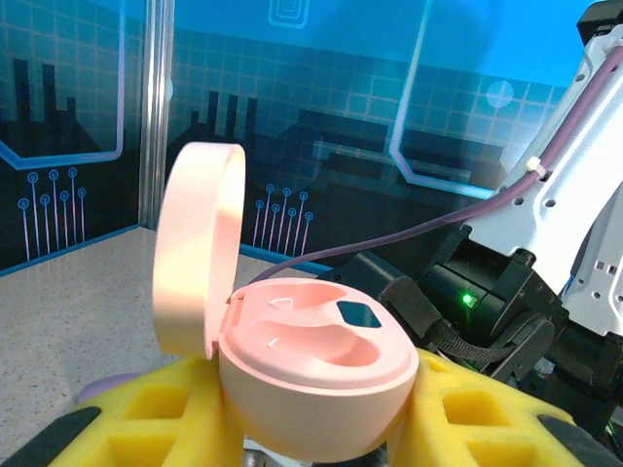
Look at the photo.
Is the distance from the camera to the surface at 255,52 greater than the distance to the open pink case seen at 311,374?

Yes.

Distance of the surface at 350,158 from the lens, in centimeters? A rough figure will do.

Around 73 cm.

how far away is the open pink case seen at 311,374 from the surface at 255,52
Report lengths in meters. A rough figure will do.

Around 0.77 m.

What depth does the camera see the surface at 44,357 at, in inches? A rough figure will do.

Around 16 in.

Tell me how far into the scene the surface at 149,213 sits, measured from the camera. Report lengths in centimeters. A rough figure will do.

Around 85 cm.

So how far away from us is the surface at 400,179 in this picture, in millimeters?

Around 716 mm.

